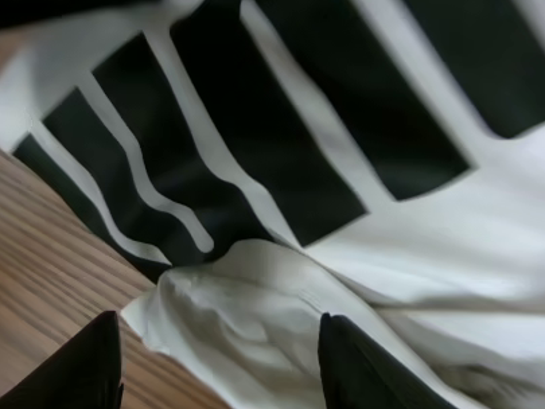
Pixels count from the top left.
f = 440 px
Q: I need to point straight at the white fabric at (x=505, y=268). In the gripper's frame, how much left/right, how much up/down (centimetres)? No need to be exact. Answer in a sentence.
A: Shift 10 cm right and 2 cm down.
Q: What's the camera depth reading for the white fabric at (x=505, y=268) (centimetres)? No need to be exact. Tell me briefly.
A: Approximately 15 cm.
